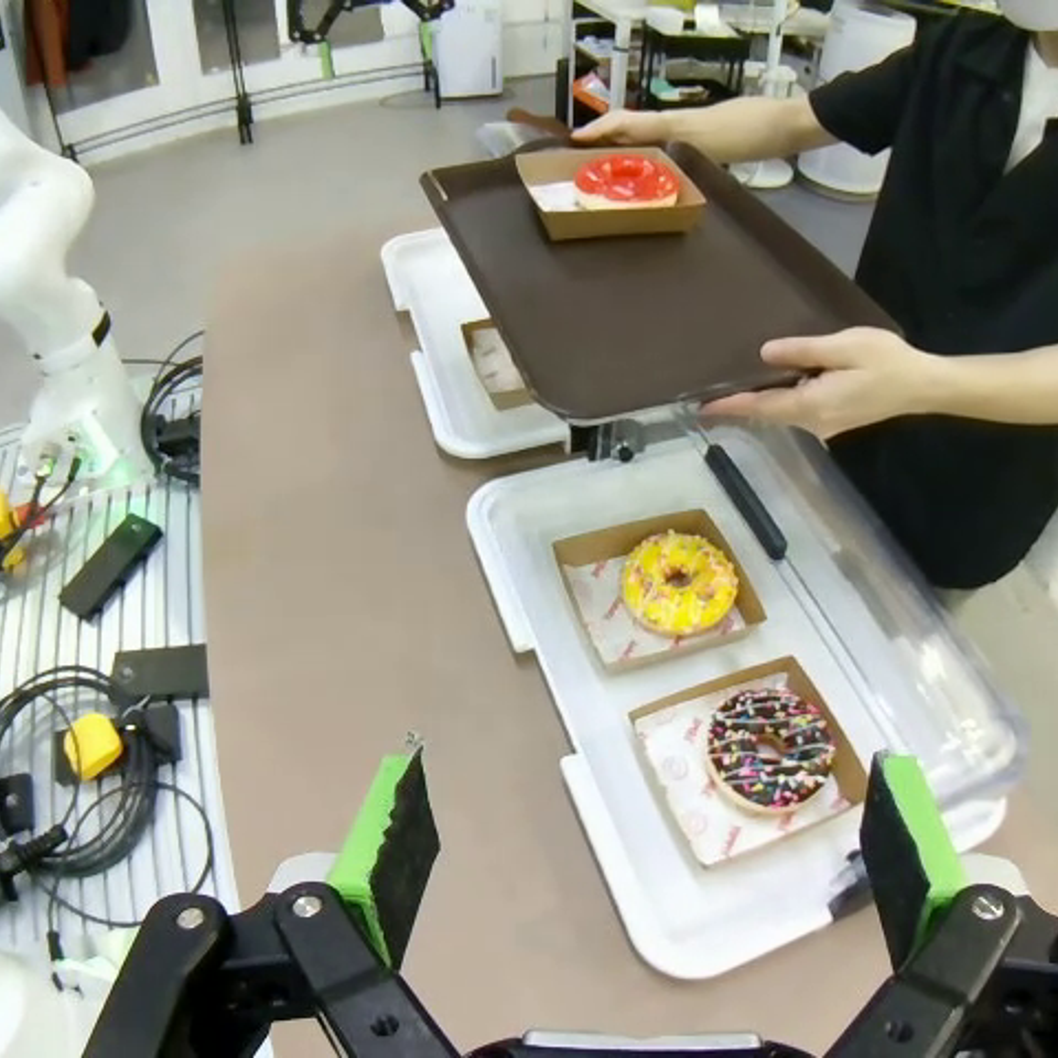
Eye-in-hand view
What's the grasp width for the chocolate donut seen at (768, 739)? 3.6 inches
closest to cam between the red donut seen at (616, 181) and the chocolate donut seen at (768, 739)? The chocolate donut
